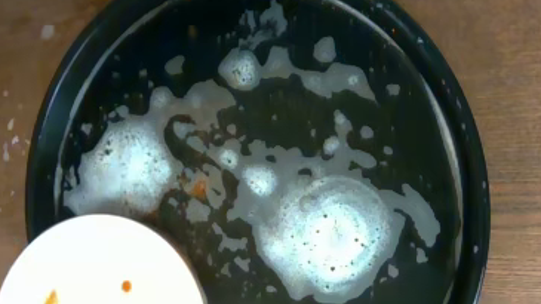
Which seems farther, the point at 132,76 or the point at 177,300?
the point at 132,76

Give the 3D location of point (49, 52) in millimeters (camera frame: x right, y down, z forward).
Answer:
(-193, -86, 440)

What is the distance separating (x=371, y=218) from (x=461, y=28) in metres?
0.132

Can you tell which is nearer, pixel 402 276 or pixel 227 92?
pixel 402 276

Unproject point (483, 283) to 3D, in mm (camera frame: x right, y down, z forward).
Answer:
(133, 82, 285)

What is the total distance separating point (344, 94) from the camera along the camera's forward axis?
1.063 ft

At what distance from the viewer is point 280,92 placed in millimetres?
343

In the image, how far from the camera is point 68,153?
1.374ft

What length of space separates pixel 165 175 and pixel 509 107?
24.8 centimetres

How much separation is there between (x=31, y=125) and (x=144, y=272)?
179mm

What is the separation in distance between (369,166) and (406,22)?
0.299ft

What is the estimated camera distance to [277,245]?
1.109 ft

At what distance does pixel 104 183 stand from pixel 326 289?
205 millimetres

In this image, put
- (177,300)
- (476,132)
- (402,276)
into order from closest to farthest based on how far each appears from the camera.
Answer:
(476,132) → (402,276) → (177,300)

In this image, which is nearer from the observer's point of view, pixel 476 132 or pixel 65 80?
pixel 476 132

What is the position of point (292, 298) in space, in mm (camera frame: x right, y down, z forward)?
(16, 104, 331)

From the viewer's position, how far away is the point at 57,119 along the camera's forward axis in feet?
1.332

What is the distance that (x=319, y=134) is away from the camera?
330 mm

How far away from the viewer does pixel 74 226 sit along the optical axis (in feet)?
1.262

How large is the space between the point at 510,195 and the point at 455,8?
0.396 ft

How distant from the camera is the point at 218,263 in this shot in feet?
1.169

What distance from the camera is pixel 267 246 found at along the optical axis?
341mm

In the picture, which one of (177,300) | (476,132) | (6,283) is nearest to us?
(476,132)
